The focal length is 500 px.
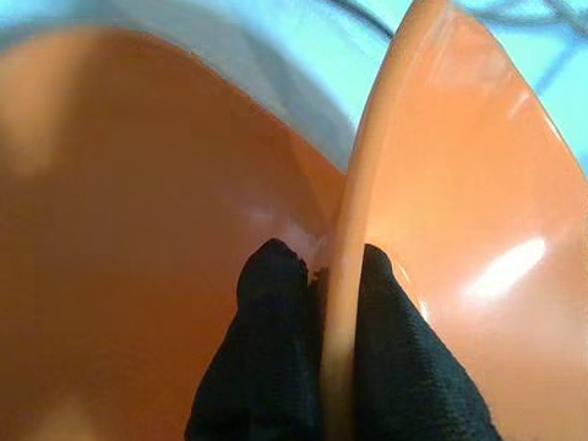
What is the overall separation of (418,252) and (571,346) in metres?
0.09

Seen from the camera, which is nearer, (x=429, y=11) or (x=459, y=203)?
(x=429, y=11)

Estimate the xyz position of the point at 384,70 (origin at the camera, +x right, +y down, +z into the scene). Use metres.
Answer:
(0.014, -0.023, 0.078)

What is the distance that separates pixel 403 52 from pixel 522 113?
0.09 m

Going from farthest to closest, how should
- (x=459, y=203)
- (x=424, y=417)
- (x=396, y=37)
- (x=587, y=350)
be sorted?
(x=587, y=350)
(x=459, y=203)
(x=396, y=37)
(x=424, y=417)

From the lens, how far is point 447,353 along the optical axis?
0.218 feet

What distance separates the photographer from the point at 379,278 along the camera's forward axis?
0.247 feet

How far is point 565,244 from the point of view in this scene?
0.19m

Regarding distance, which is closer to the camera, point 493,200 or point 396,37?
point 396,37

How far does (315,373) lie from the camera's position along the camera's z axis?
63mm

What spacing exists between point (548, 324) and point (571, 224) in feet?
0.13

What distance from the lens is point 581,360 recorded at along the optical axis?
18.9cm

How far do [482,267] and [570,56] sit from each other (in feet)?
0.92

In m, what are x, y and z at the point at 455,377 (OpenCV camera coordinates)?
(0.020, 0.020, 0.062)

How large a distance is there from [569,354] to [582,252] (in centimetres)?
3.9

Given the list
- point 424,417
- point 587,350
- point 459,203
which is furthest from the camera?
point 587,350

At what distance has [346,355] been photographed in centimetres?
6.6

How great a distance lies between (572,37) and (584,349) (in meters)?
0.27

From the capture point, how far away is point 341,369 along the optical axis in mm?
65

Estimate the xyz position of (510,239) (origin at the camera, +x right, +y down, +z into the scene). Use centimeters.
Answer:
(7.7, 0.7, 18.0)

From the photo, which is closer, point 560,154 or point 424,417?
point 424,417

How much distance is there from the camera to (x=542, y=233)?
0.19m

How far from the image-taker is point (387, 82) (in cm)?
7.7
